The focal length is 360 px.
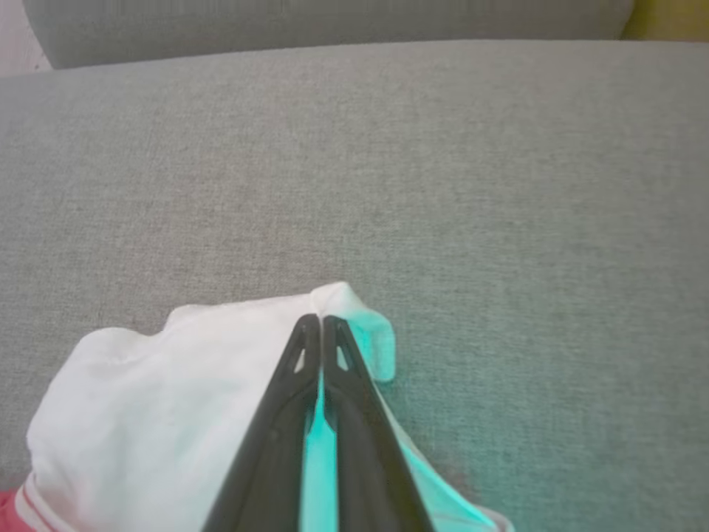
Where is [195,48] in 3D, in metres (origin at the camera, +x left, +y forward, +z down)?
(0.147, 0.334, -0.201)

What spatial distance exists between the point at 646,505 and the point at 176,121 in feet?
0.769

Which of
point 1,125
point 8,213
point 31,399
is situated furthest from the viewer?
point 1,125

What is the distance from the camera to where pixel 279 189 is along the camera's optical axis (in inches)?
6.03

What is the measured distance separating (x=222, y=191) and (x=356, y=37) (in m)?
0.246

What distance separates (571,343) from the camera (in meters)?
0.129

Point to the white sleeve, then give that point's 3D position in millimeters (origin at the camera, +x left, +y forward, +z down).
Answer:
(176, 383), at (54, 103, 36)

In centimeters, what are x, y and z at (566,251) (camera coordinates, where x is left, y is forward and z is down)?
(-7.7, 14.1, -0.5)

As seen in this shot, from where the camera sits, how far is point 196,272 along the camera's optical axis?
139mm

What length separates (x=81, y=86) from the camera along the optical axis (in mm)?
185

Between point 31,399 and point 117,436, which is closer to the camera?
point 117,436

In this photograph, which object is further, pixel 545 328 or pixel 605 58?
pixel 605 58

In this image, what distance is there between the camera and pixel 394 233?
0.144 meters

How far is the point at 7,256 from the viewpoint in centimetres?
14.5

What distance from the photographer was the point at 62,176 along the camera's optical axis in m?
0.160

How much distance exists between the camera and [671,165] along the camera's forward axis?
15.5 cm

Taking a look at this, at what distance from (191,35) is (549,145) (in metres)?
0.322

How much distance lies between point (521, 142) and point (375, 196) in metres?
0.064
